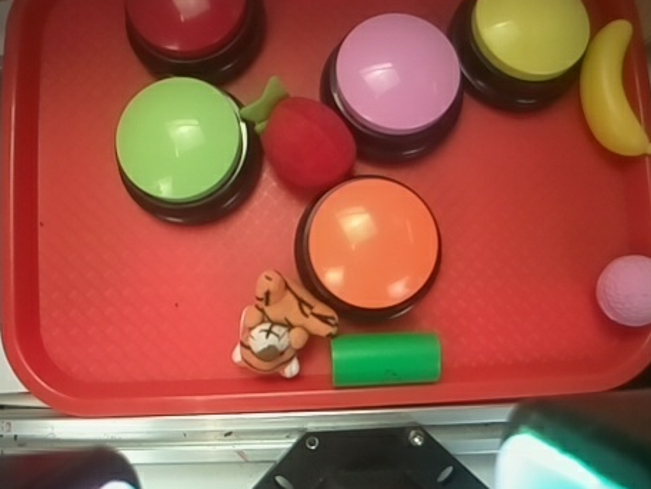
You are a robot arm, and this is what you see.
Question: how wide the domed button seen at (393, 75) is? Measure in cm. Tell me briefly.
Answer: Roughly 7.6 centimetres.

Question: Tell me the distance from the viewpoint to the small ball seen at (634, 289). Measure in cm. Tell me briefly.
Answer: It's about 26.6 centimetres away.

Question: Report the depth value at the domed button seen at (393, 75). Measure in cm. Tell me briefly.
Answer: The camera is 26.9 centimetres from the domed button seen at (393, 75).

